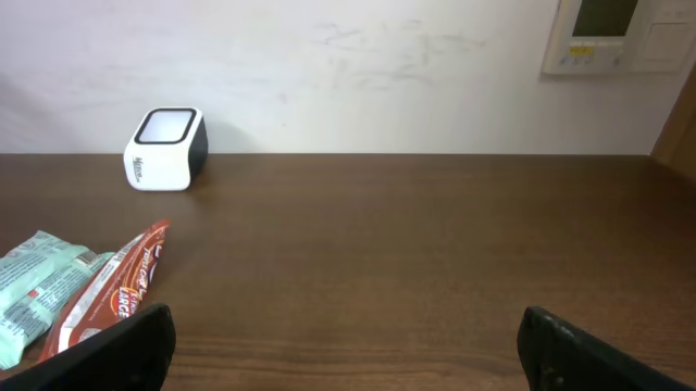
If the left and right halves of the photo were swapped, would the small teal pack at [49, 266] end up in the right half?
=> Yes
Were the red snack packet at [104, 302] exchanged with an item placed at the very middle of the picture, in which direction, right or left, would the item be carried?
=> Left
